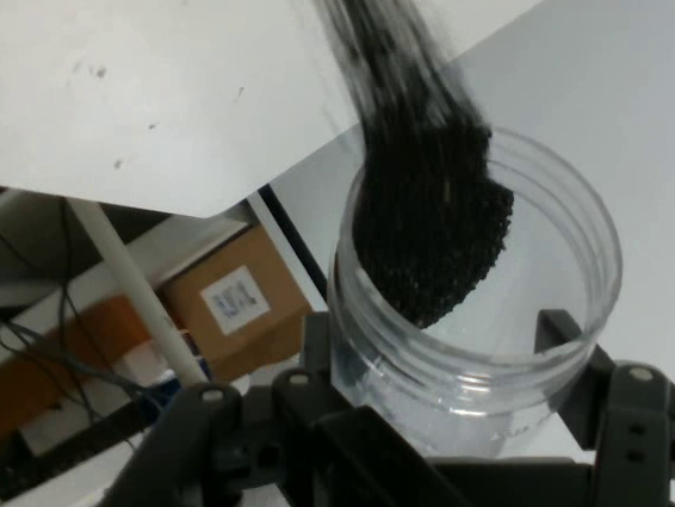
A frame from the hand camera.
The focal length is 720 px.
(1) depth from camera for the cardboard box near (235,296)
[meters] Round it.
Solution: 1.33
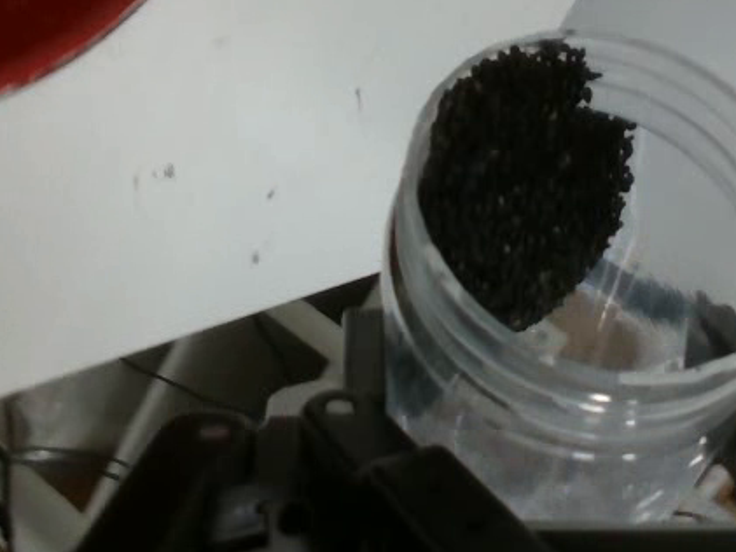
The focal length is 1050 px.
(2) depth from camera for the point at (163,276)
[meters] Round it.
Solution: 0.49
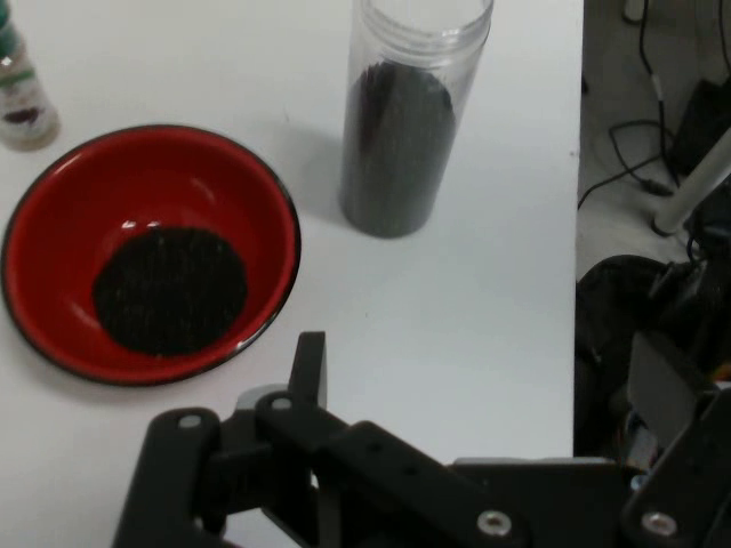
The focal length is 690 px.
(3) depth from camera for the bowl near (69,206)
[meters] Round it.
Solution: 0.39
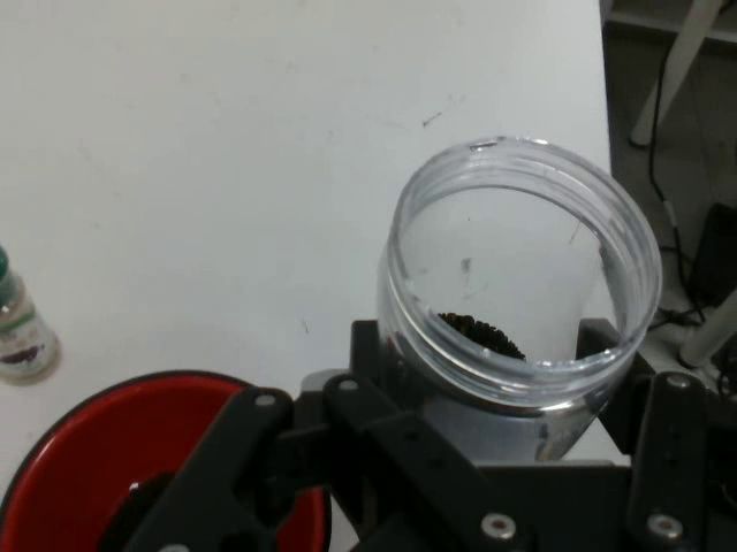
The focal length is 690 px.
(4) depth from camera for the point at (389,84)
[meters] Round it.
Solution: 0.57
